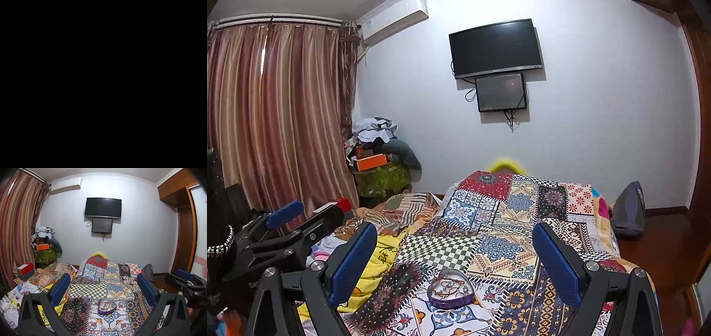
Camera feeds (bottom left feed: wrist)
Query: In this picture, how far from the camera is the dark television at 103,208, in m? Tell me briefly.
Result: The camera is separated from the dark television at 103,208 by 1.45 m.
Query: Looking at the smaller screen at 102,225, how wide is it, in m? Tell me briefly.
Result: The smaller screen at 102,225 has a width of 0.41 m.
